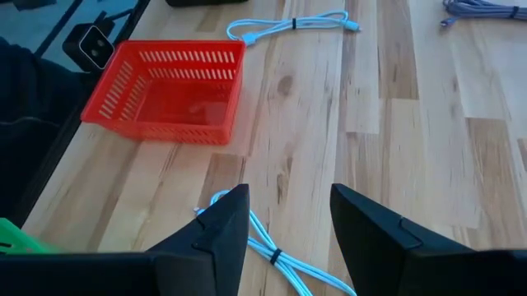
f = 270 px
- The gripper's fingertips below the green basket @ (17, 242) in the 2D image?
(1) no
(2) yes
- 1
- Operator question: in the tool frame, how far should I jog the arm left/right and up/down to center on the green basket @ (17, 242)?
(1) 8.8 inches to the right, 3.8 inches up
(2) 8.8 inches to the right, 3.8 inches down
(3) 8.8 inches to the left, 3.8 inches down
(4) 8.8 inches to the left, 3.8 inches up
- 3
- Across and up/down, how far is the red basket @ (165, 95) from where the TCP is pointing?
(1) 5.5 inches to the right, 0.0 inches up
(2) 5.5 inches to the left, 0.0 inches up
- 2
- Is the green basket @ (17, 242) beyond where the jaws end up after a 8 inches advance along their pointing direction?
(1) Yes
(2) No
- 2
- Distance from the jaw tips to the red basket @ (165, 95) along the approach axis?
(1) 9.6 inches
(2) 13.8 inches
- 1
